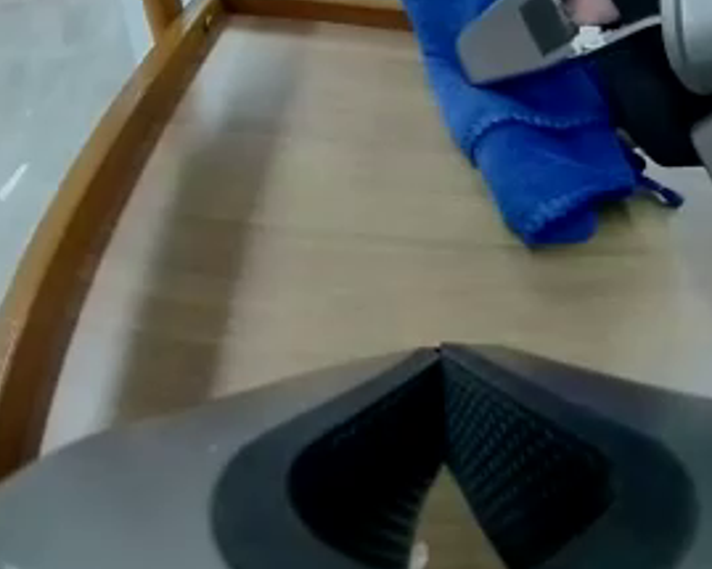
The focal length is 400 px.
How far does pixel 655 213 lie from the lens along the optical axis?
142mm

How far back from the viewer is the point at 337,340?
123 millimetres

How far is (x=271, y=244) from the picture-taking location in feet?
0.442

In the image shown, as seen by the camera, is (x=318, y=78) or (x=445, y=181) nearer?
(x=445, y=181)

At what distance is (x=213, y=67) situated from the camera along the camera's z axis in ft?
0.553

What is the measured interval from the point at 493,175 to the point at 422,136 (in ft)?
0.128

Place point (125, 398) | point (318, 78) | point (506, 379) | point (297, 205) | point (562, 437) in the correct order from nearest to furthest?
point (562, 437), point (506, 379), point (125, 398), point (297, 205), point (318, 78)

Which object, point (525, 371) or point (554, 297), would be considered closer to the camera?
point (525, 371)

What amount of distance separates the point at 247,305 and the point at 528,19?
0.412 ft

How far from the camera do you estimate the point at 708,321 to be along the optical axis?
0.399ft

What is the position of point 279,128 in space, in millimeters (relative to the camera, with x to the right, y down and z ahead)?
(-33, -62, 155)

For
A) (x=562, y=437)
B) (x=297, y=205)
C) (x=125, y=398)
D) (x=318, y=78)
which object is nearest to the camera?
(x=562, y=437)

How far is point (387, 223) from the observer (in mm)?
139

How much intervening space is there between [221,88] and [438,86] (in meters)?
0.099

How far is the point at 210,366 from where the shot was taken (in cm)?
11.9

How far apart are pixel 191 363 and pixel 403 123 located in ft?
0.391

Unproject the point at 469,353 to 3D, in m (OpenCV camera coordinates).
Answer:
(0.030, 0.019, 0.107)

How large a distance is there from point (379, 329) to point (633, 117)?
0.117 meters

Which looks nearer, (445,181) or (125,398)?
(125,398)

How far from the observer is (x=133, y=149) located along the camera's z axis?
0.142m

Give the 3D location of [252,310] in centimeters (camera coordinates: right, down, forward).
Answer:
(-3.1, 0.9, 12.6)

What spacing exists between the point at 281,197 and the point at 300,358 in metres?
0.057

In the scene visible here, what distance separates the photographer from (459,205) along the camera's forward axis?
0.143 metres
